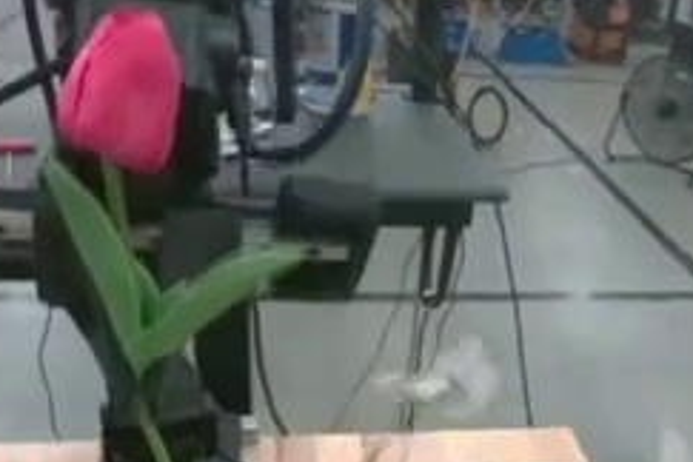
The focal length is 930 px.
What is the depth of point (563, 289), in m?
3.343
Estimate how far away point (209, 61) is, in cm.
33.3
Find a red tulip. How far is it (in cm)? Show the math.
Location: (121, 95)
Opposite edges: (103, 158), (152, 12)
Span in pixels = √((152 − 103)² + (158 − 12)²) = 154 px
Actual span ≈ 4.9 cm
Distance = focal length × actual span ÷ span in pixels = 930 × 4.9 ÷ 154 = 29.6 cm
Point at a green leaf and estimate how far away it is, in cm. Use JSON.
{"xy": [235, 280], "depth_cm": 34.1}
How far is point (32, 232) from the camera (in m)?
0.339
